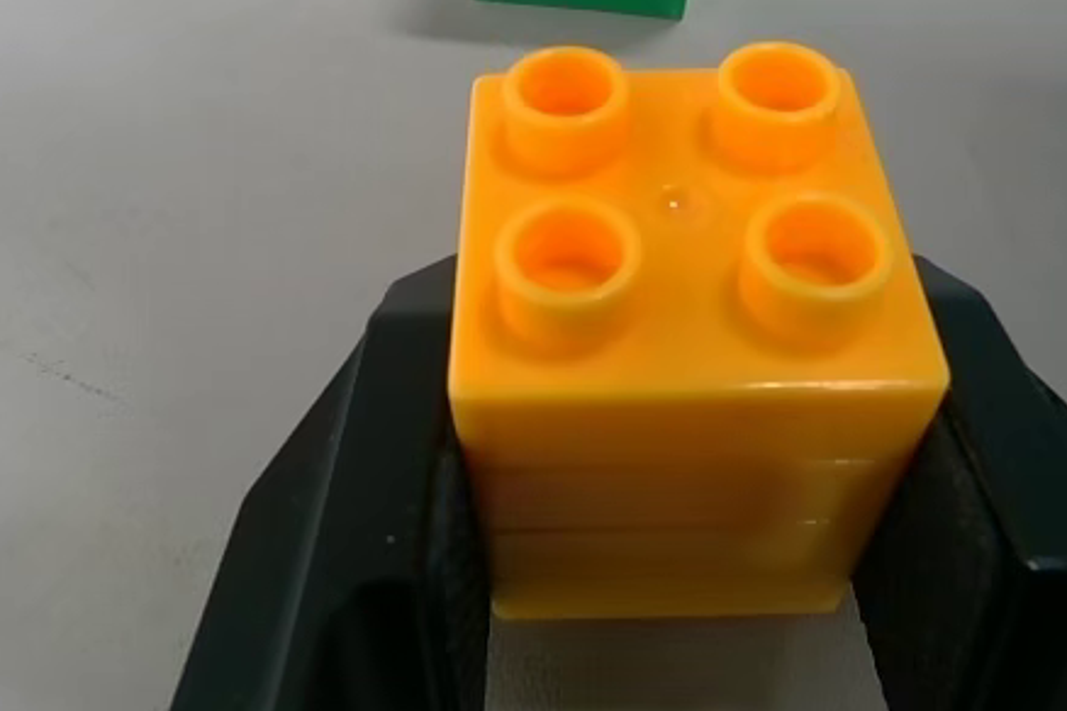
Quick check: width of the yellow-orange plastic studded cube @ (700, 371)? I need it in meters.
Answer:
Roughly 0.032m.
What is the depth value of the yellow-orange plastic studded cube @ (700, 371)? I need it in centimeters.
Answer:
Estimated at 6.2cm.
